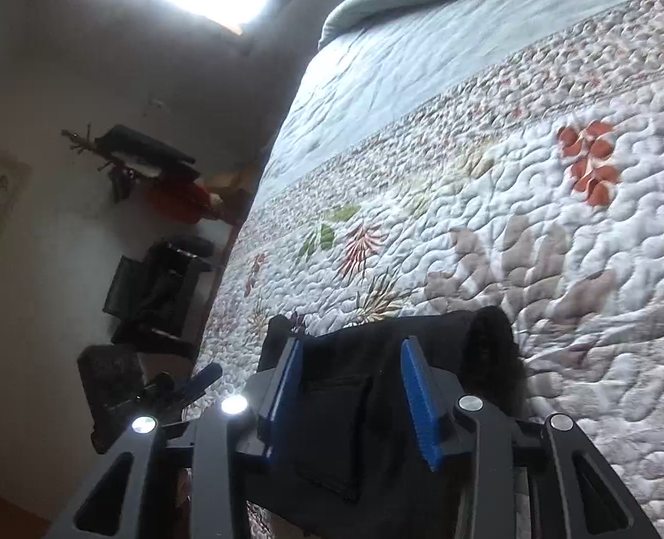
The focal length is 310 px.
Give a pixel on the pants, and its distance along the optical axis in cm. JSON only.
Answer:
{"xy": [352, 427], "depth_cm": 20.8}

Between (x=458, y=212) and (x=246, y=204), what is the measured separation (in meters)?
2.254

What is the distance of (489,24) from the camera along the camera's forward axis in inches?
14.24

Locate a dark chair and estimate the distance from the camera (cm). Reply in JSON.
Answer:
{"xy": [158, 295], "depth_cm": 169.3}

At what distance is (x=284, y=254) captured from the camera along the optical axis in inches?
22.14

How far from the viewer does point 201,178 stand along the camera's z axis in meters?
2.198

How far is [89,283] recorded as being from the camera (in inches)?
69.14

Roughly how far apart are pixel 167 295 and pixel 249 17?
73.10 inches

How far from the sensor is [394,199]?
0.380 meters

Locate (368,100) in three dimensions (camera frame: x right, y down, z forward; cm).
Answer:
(7.5, -36.9, 61.2)

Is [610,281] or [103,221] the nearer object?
[610,281]

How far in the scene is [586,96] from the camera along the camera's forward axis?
0.613 feet

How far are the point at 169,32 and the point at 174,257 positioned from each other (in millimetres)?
1643

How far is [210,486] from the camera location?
0.054 meters

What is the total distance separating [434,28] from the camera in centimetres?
51.3

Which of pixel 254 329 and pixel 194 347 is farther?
pixel 194 347

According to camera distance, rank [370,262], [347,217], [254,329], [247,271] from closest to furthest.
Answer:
[370,262]
[347,217]
[254,329]
[247,271]

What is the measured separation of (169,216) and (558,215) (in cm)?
238.9

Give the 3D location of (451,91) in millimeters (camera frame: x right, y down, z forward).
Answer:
(171, -261, 380)
